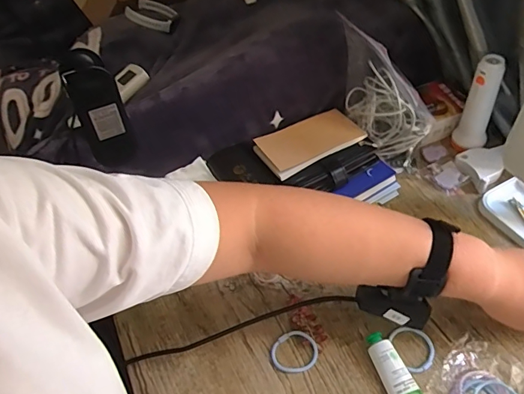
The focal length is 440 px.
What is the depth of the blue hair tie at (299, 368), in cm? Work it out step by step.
Edges: (269, 352), (318, 352)
Actual span ≈ 5.3 cm
Apparent span = 318 - 269 = 49 px
Distance from the camera = focal length × actual span / apparent span = 440 × 5.3 / 49 = 47.6 cm
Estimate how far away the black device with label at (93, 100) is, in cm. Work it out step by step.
Edges: (75, 48), (123, 163)
Actual span ≈ 14.6 cm
Apparent span = √((123 - 75)² + (163 - 48)²) = 125 px
Distance from the camera = focal length × actual span / apparent span = 440 × 14.6 / 125 = 51.4 cm
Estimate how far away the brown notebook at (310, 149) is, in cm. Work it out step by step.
Edges: (264, 163), (350, 119)
Actual span ≈ 12.9 cm
Apparent span = √((350 - 264)² + (163 - 119)²) = 97 px
Distance from the camera = focal length × actual span / apparent span = 440 × 12.9 / 97 = 58.5 cm
